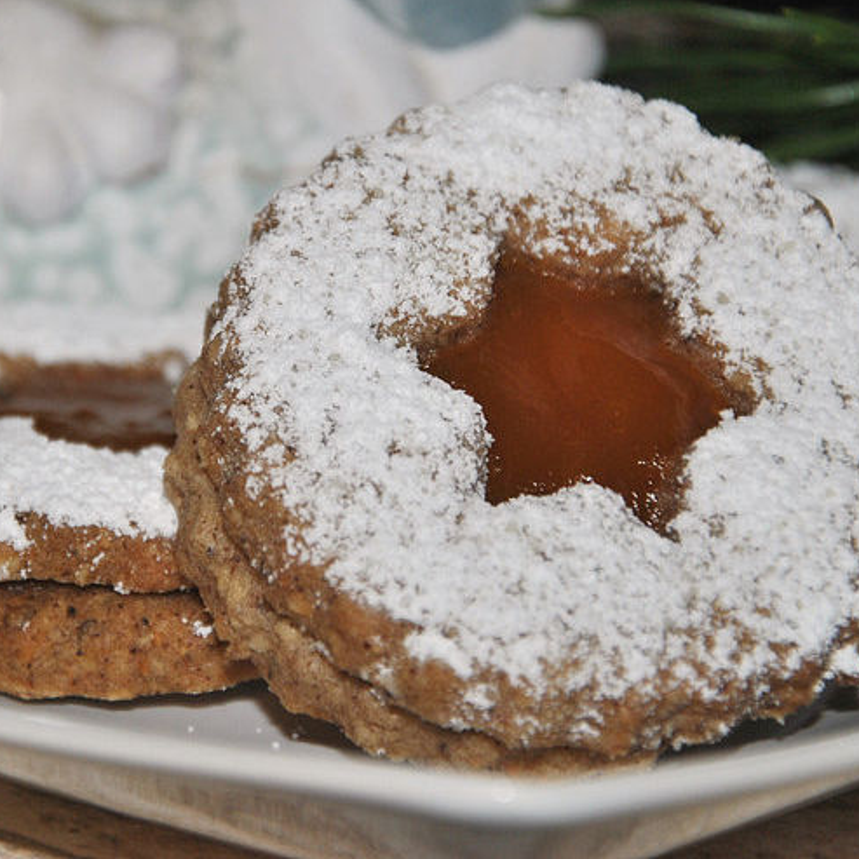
1. Let me know the depth of the orange jam center at [581, 387]. I need it in cm. Leave out the unit.
18
2. Estimate the distance from the camera to the cookie bottom layer at [11, 629]. I need it in cm. Leave out the unit.
18
3. Depth of pixel [464, 467] from the viewer, in cm? Leave out the unit.
17
4. How far into the scene is pixel [4, 645], counting from the camera, in cm? Leave out the unit.
18
5. Tell me if pixel [676, 351] is beyond 27 cm from the camera. (Y/N)
N
